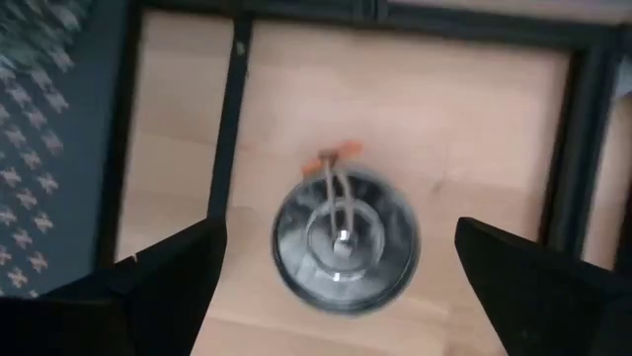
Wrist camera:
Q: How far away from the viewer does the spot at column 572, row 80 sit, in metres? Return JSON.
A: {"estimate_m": 0.231}
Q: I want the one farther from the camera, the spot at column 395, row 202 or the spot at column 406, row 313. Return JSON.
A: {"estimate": "spot at column 406, row 313"}
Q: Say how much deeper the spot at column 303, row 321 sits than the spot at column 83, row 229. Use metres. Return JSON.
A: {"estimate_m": 0.135}
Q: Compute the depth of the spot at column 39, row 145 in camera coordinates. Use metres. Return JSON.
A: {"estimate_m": 0.126}
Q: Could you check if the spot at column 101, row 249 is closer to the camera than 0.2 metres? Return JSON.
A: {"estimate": true}
